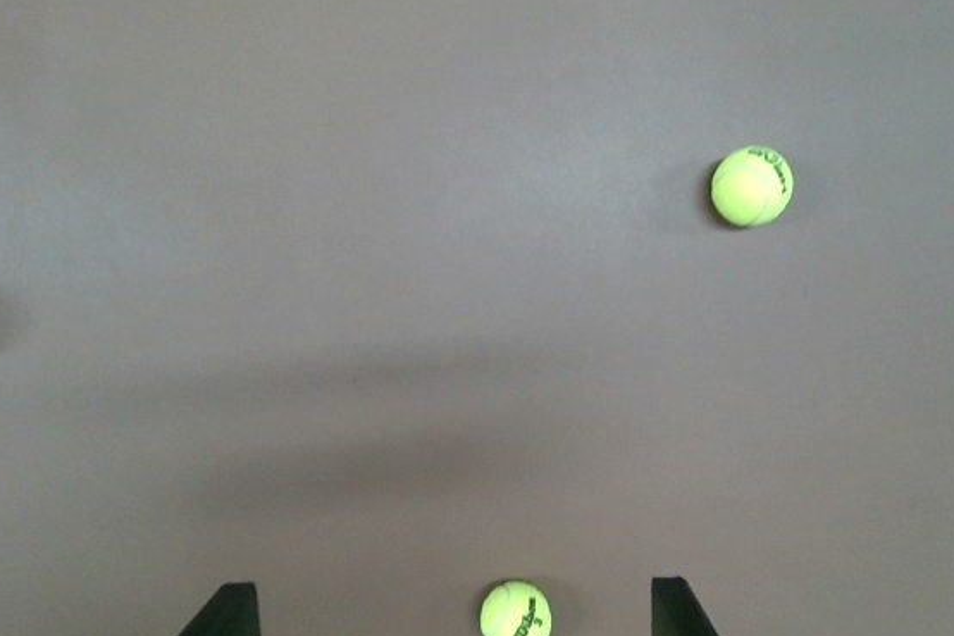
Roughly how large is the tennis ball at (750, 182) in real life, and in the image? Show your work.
Physical size ≈ 6.6 cm
Edges: (735, 152), (769, 221)
Size in the image = √((769 - 735)² + (221 - 152)²) = 77 px
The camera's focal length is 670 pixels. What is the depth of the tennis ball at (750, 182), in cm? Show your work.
Depth = focal length · physical size / size in the image = 670 · 6.6 / 77 = 57.4 cm
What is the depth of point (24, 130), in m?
0.614
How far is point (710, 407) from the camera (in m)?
0.643
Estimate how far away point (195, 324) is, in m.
0.639
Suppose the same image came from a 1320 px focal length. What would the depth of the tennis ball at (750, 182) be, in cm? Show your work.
Depth = focal length · physical size / size in the image = 1320 · 6.6 / 77 = 113.1 cm
